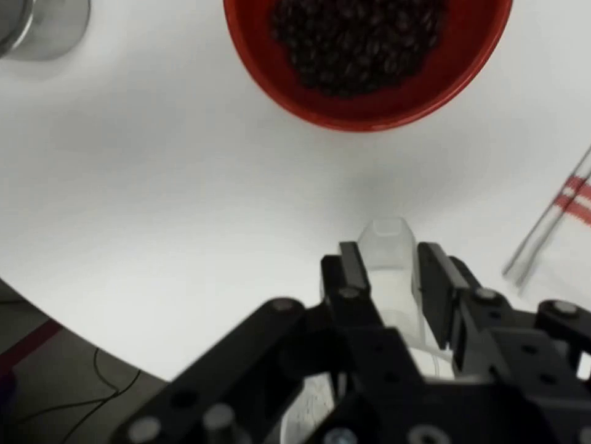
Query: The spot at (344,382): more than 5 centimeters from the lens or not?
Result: yes
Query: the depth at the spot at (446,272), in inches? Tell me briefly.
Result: The spot at (446,272) has a depth from the camera of 5.6 inches.
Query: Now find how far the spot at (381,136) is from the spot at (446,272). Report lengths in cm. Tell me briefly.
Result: The estimated distance from the spot at (381,136) to the spot at (446,272) is 20.7 centimeters.
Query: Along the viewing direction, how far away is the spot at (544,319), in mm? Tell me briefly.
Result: The camera sees the spot at (544,319) at a depth of 118 millimeters.
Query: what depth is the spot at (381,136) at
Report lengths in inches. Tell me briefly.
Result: The z-distance from the camera to the spot at (381,136) is 13.1 inches.
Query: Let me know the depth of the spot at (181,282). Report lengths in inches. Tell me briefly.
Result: The range from the camera to the spot at (181,282) is 15.2 inches.
